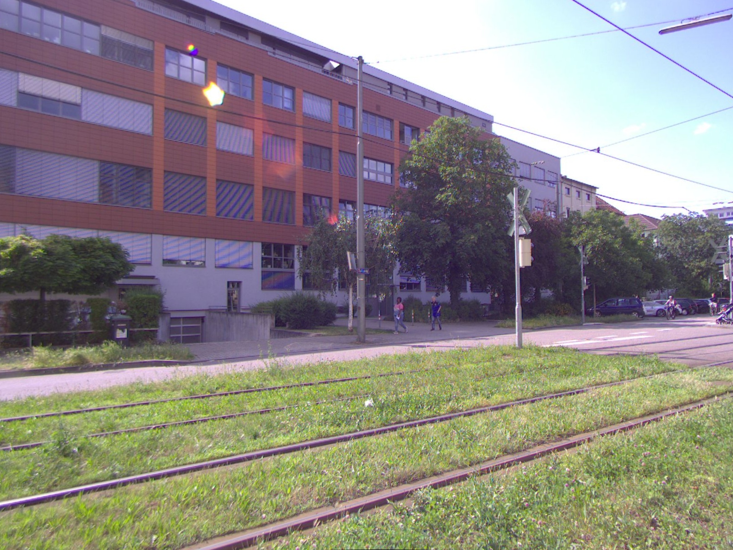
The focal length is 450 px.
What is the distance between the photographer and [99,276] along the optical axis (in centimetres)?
1656

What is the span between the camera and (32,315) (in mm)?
14551

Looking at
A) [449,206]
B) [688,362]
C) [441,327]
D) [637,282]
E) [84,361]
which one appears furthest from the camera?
[637,282]

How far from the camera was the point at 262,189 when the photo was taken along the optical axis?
118ft

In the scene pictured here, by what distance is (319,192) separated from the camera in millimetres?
39057

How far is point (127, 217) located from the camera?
98.0 feet

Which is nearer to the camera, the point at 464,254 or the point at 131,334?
the point at 131,334

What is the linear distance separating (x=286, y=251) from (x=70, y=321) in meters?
25.4

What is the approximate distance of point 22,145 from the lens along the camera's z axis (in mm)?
26916

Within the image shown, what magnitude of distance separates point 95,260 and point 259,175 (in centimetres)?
2147

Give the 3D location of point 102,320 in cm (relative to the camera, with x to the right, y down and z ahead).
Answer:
(-876, 146, 1536)

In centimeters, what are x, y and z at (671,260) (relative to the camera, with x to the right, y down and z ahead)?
(4209, -195, 6075)

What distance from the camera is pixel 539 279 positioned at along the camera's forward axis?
37359 mm

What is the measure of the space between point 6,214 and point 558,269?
35.6 meters

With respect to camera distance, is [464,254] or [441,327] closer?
[441,327]

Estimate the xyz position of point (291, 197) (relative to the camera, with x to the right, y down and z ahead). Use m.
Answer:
(-6.19, -6.14, 37.55)

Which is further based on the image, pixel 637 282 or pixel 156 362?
pixel 637 282

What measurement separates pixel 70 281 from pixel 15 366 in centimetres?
519

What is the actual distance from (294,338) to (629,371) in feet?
38.2

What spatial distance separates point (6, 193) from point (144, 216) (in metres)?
7.08

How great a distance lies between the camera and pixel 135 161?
3031cm

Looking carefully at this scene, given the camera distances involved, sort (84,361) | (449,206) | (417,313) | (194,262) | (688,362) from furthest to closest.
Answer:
(194,262)
(417,313)
(449,206)
(84,361)
(688,362)

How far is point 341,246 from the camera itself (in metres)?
20.4
